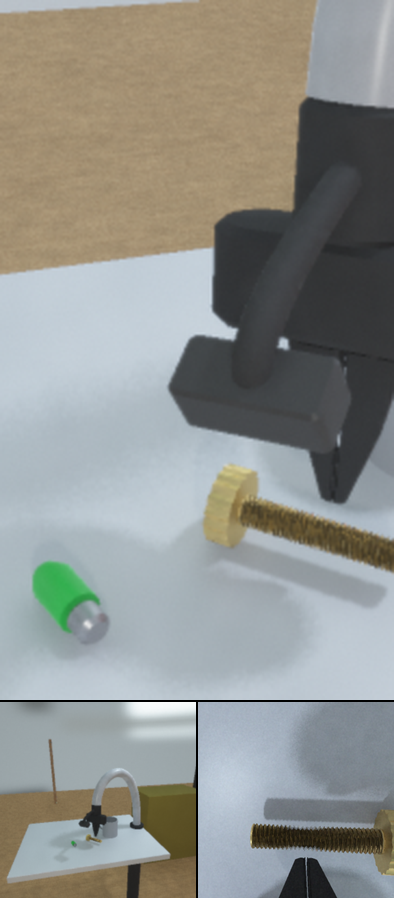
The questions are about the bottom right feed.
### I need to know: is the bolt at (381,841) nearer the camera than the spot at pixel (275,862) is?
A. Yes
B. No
A

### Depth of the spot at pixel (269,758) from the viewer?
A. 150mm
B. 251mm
A

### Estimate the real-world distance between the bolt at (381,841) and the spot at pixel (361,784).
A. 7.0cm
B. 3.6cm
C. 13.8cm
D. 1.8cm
B

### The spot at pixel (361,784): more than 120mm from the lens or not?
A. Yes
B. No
A

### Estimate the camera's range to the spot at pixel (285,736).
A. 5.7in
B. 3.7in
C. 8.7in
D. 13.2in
A

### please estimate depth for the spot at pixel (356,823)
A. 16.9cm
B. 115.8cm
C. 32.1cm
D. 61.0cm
A

